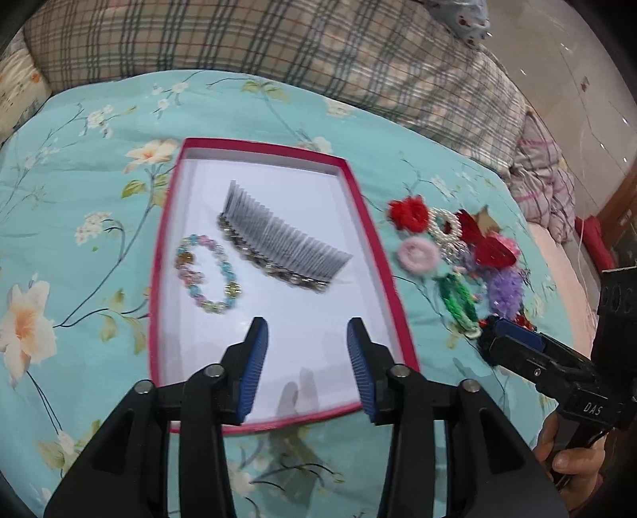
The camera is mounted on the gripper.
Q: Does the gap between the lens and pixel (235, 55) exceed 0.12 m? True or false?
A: True.
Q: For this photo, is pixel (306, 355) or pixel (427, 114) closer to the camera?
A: Pixel (306, 355).
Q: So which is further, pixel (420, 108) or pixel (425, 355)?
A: Pixel (420, 108) sits farther back.
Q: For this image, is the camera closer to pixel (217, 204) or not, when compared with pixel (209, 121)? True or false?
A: True.
